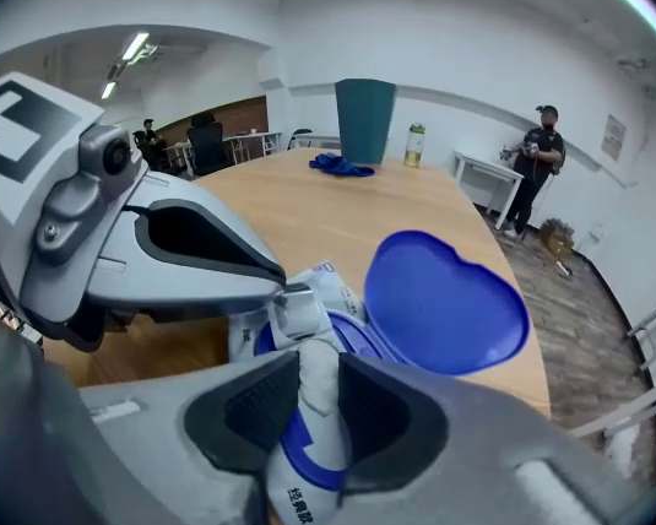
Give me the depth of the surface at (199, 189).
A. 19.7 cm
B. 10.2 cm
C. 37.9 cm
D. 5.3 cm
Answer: B
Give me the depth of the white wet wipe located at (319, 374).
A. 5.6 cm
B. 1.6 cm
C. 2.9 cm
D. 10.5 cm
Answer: D
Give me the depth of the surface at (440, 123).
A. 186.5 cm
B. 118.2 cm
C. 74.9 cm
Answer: A
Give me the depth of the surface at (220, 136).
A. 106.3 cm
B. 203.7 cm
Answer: B
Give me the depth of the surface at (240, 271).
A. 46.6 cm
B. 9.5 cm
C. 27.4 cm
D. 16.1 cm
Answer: B
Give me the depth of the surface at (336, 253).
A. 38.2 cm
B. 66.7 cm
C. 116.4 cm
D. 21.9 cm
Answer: D
